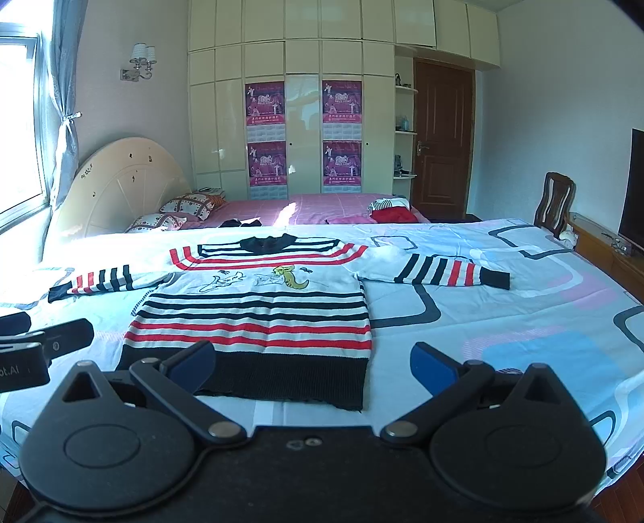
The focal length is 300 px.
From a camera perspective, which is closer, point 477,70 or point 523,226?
point 523,226

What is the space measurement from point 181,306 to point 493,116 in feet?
11.876

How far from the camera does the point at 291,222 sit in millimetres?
1719

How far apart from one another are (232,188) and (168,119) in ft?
3.245

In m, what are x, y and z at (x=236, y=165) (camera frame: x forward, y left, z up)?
(2.790, 0.795, 1.085)

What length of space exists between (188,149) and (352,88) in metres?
1.712

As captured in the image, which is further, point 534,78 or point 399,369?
point 534,78

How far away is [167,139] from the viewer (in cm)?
217.4

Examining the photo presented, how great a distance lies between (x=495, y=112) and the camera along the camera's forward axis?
2.578 meters

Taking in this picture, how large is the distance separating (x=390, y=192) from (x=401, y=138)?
0.681 m

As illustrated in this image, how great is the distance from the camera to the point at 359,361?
40.2 centimetres

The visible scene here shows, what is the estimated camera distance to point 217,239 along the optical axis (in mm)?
851

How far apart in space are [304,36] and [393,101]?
3.569ft

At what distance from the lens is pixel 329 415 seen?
0.325 meters

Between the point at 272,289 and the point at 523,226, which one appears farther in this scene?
the point at 523,226

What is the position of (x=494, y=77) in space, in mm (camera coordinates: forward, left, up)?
(2398, -2006, 2223)

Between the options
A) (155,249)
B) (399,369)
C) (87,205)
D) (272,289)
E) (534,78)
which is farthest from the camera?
(534,78)

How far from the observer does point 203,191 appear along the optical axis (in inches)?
107.38

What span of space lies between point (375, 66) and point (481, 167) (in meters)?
1.774

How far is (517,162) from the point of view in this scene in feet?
7.879

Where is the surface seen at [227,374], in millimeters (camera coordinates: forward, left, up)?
(382, 121, -135)

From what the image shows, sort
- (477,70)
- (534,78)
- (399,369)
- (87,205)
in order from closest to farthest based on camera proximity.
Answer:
(399,369) → (87,205) → (534,78) → (477,70)

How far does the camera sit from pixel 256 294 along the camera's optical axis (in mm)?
570
